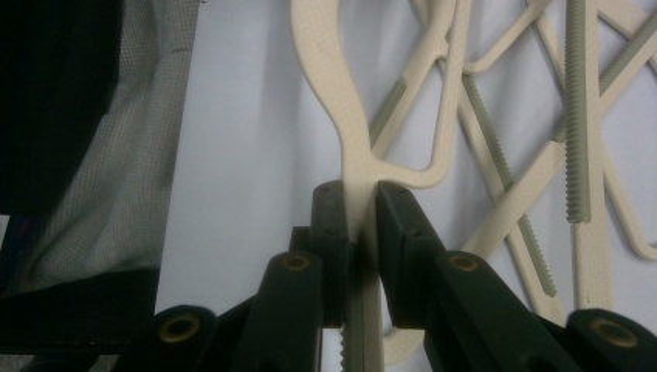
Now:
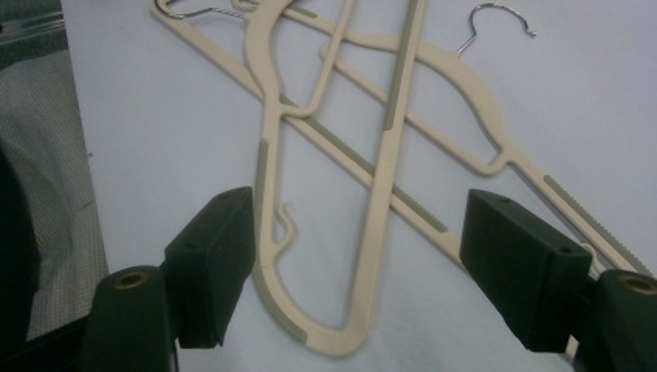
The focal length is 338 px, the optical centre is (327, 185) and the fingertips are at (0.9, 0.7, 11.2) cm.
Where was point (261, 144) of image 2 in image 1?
[397, 84]
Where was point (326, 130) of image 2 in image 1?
[478, 99]
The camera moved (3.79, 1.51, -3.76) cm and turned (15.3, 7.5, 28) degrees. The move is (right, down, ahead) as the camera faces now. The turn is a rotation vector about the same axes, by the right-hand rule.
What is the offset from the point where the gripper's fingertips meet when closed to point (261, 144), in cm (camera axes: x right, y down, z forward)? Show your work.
Same point in image 1: (397, 84)
Lens distortion: small
Without the rotation = (397, 84) rotated by (-15.3, -7.5, -28) degrees = (320, 165)
Shift in x = 320 - 261 = 59 px
Pixels from centre = 320 - 327 = -7 px
Depth = (focal length * move right - pixels from centre * move ahead) / shift = (338 * 3.79 - (-7) * (-3.76)) / 59 = (1281.02 - 26.32) / 59 = 1254.7 / 59 = 21.3 cm
Right of the camera = (x - centre x) * depth / focal length = (261 - 327) * 21.3 / 338 = -4.2 cm
Down from the camera = (y - centre y) * depth / focal length = (144 - 185) * 21.3 / 338 = -2.6 cm
Offset = (right, down, depth) - fingertips = (-4.2, -2.6, 21.3) - (0.9, 0.7, 11.2) = (-5.1, -3.3, 10.1) cm
Between the fingers? no
